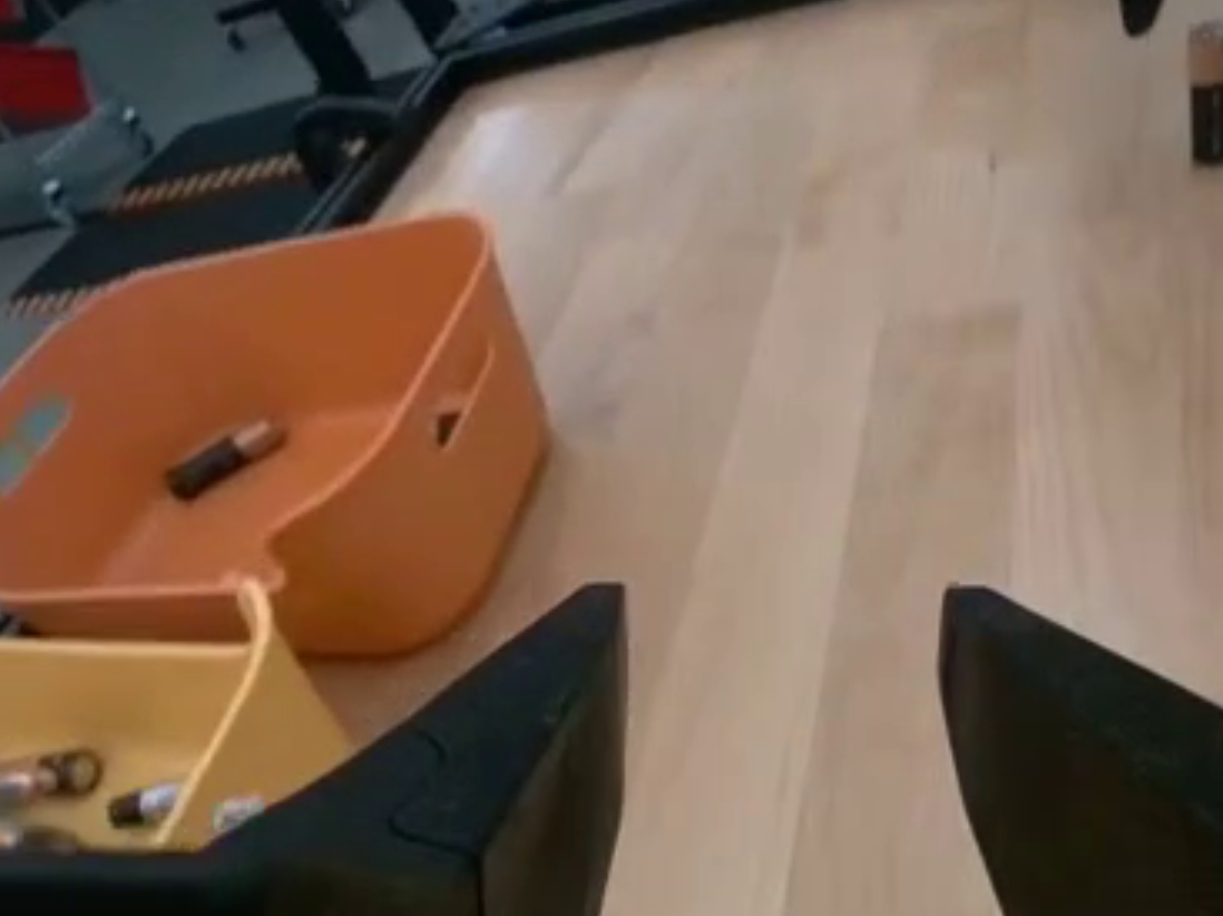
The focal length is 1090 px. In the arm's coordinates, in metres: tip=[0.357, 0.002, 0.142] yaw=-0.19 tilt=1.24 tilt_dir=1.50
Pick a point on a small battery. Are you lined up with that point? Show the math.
Small battery: at (1214, 35)
Going straight down, the gripper lands: below the picture
Gap right in the picture ≈ 0.138 m
Gap up in the picture ≈ 0.289 m
Picture right, in the arm's axes = (cos(yaw), sin(yaw)) = (cos(-0.19), sin(-0.19)) = (0.982, -0.189)
Picture up, in the arm's axes = (-sin(yaw), cos(yaw)) = (0.189, 0.982)
Move = gap right × picture right + gap up × picture up = 0.138 × (0.982, -0.189) + 0.289 × (0.189, 0.982) = (0.190, 0.258) m
Target = tip + move = (0.357, 0.002) + (0.190, 0.258) = (0.547, 0.260) m
Distance to move = √(0.190² + 0.258²) = 0.320 m
Lined up (within 0.02 m)? 0.320 ≥ 0.02, so no
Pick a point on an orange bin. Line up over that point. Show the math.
Orange bin: at (339, 335)
Going straight down, the gripper lands: below the picture
Gap right in the picture ≈ -0.190 m
Gap up in the picture ≈ 0.274 m
Picture right, in the arm's axes = (cos(yaw), sin(yaw)) = (cos(-0.19), sin(-0.19)) = (0.982, -0.189)
Picture up, in the arm's axes = (-sin(yaw), cos(yaw)) = (0.189, 0.982)
Move = gap right × picture right + gap up × picture up = -0.190 × (0.982, -0.189) + 0.274 × (0.189, 0.982) = (-0.135, 0.305) m
Target = tip + move = (0.357, 0.002) + (-0.135, 0.305) = (0.222, 0.307) m
Distance to move = √((-0.135)² + 0.305²) = 0.334 m
Lined up already (within 0.02 m)? 0.334 ≥ 0.02, so no
